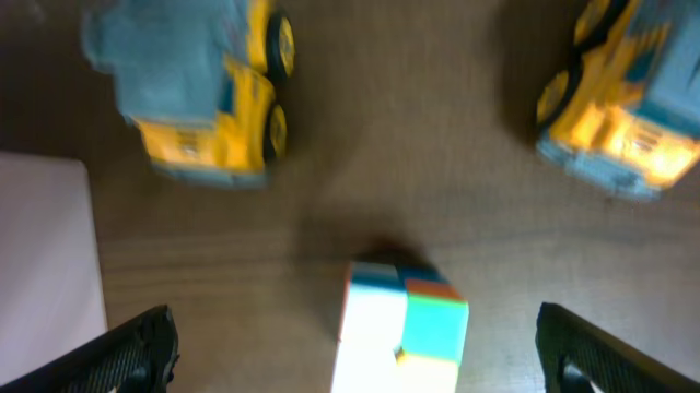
Compute the depth of the surface at <25, 62> in camera coordinates. Tell me briefly.
Roughly 8.1 inches from the viewpoint.
Distance from camera to the surface at <505, 249> minus distance to the surface at <663, 112>: what is it? Tell me briefly.
The gap is 2.3 inches.
Camera-to-surface at <567, 296> range? Tell me briefly.
It's roughly 7.4 inches from the lens.
Find the depth of the surface at <462, 216>. Tell me briefly.
It's roughly 7.5 inches from the lens.
please estimate depth for the surface at <680, 44>
Tell me briefly.
Its depth is about 4.7 inches.
If I'm looking through this camera, how far away is the surface at <348, 202>? Tell me briefly.
Approximately 7.7 inches.
Taking depth into account, what's the distance between the surface at <680, 44> and the surface at <25, 62>? Tell me briefly.
That's roughly 12.4 inches.
